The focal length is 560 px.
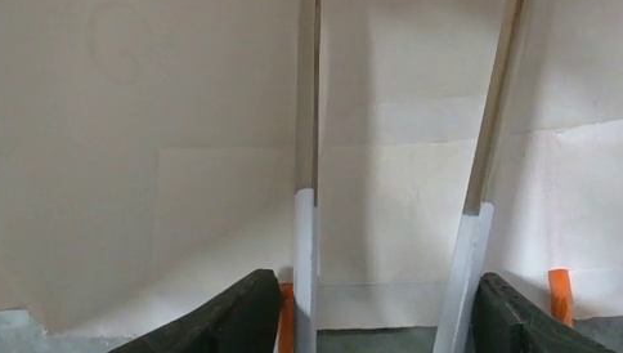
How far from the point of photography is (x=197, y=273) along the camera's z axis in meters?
0.165

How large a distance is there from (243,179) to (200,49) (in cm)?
4.6

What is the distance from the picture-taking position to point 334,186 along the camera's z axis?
0.162 meters

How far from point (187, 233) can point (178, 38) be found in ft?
0.208

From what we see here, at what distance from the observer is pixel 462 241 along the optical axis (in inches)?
5.88

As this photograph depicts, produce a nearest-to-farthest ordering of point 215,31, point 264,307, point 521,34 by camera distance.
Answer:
point 264,307 < point 521,34 < point 215,31

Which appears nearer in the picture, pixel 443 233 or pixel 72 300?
pixel 443 233

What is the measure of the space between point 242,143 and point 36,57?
78 millimetres

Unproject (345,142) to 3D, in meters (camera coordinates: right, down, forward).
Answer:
(0.010, -0.010, 0.165)

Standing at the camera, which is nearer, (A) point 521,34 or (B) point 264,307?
(B) point 264,307

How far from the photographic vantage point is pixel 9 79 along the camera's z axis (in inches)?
7.81

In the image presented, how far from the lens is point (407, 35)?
171mm

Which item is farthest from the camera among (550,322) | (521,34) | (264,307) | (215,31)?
(215,31)

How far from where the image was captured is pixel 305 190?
164mm

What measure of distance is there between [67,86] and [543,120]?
14.8cm

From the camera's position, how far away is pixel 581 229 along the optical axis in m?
0.143

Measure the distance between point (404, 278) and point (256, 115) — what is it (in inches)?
2.62

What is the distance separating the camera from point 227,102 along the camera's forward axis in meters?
0.177

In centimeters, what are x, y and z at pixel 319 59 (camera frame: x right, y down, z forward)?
(0.3, -3.5, 17.5)

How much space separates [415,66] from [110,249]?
0.105 metres

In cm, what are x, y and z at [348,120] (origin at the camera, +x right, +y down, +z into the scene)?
(1.1, -1.6, 16.7)

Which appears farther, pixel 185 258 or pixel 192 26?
pixel 192 26

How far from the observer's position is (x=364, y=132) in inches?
6.48
